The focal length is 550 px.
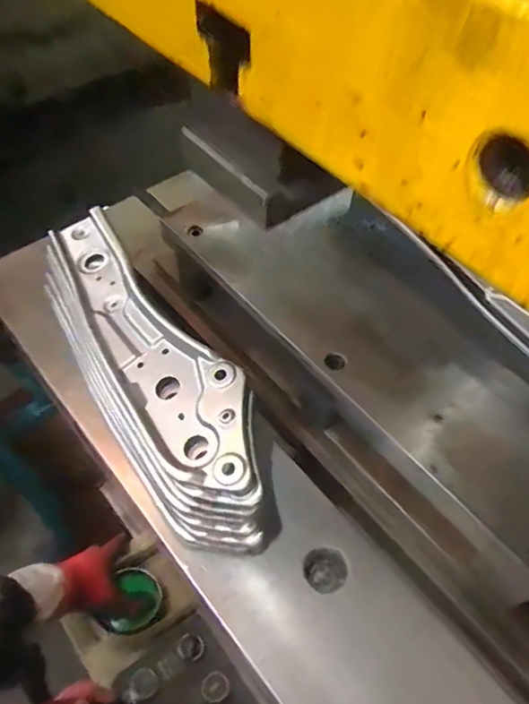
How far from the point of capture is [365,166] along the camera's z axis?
0.222 metres

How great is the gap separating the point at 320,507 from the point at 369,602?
10.9 cm

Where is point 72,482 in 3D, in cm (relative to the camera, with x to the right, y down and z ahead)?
(-49.3, 33.4, 141.0)

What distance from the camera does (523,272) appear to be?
0.623ft

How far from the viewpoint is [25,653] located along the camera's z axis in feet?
1.682

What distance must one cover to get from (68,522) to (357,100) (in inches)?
56.84

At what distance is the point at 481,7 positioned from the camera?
15.5cm

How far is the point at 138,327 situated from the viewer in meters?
0.601

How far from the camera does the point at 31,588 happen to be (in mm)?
529

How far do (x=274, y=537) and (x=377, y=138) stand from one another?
0.467 metres

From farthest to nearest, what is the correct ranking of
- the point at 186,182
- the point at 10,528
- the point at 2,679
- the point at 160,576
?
the point at 10,528 > the point at 186,182 > the point at 160,576 > the point at 2,679

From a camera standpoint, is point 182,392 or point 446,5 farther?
point 182,392

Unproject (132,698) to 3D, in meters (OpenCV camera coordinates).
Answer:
(-0.145, 0.380, 0.603)

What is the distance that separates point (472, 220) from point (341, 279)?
1.236ft

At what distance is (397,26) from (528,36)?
44mm

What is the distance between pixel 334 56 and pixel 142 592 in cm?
62.9

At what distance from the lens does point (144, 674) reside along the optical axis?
2.015ft

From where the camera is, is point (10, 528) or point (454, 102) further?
point (10, 528)

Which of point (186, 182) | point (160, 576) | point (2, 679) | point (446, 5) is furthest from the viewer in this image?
point (186, 182)

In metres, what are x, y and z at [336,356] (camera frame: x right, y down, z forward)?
(0.074, 0.004, 0.562)

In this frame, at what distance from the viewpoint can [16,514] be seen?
1.377m

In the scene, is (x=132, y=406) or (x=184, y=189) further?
(x=184, y=189)

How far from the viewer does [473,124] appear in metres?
0.175
